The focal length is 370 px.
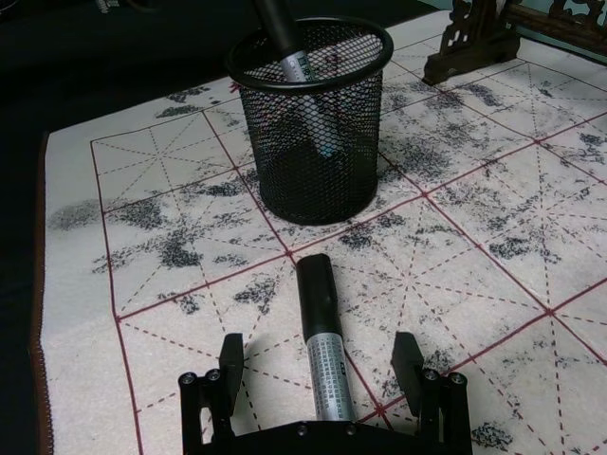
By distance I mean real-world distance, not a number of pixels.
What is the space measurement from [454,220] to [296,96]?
127mm

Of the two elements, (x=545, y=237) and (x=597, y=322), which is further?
(x=545, y=237)

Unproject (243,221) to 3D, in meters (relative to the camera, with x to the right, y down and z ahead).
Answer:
(-0.039, -0.004, 0.249)

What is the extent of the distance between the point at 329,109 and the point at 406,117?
0.155 m

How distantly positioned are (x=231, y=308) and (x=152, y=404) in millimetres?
59

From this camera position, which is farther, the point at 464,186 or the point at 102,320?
the point at 464,186

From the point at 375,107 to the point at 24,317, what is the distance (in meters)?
0.230

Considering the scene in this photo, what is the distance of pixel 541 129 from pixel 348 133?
7.14 inches

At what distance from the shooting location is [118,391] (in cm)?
17.7

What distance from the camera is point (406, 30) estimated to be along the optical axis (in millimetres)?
433

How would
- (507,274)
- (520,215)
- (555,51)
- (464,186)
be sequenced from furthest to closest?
(555,51)
(464,186)
(520,215)
(507,274)

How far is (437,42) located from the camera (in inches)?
15.93

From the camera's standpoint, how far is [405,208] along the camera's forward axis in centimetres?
24.3

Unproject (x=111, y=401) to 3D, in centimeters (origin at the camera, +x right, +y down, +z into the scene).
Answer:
(-8.9, 8.2, 17.4)

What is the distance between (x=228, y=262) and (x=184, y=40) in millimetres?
378

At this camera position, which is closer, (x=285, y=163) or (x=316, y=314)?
(x=316, y=314)

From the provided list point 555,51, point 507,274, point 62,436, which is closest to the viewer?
point 62,436

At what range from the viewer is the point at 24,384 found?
0.183 m

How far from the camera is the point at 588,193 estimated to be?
23.4 cm

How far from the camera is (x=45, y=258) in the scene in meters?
0.241

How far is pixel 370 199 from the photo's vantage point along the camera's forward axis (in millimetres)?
249

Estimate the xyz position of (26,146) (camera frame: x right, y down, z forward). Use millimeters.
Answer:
(-253, -75, 340)

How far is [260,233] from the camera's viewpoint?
0.240m
